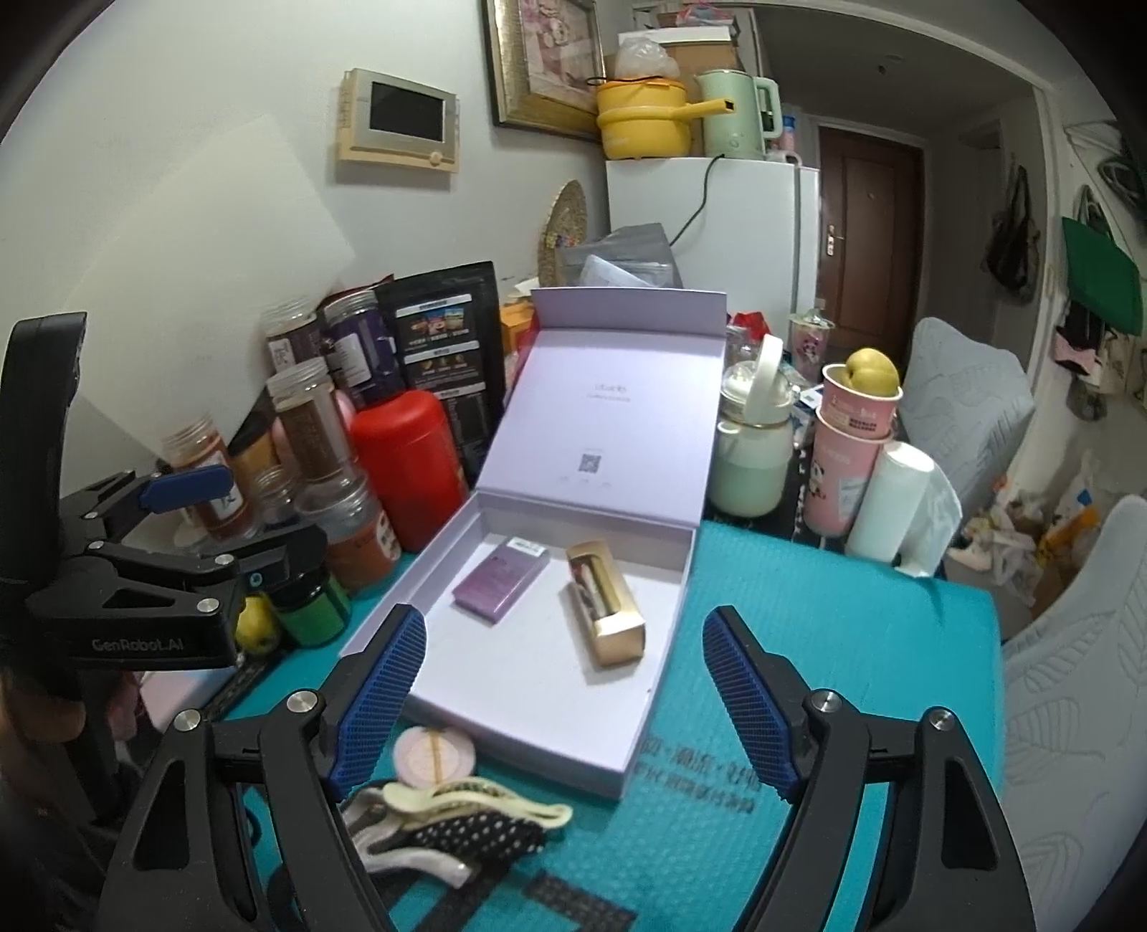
(1) Tell me how far it is between the box lid at (611, 416) and the gold carton at (615, 626).
Solution: 8.4 inches
(2) the gold carton, width
Solution: 1.7 inches
(3) Which is nearer to the camera, would you say: the gold carton or the box lid at (611, 416)?
Solution: the gold carton
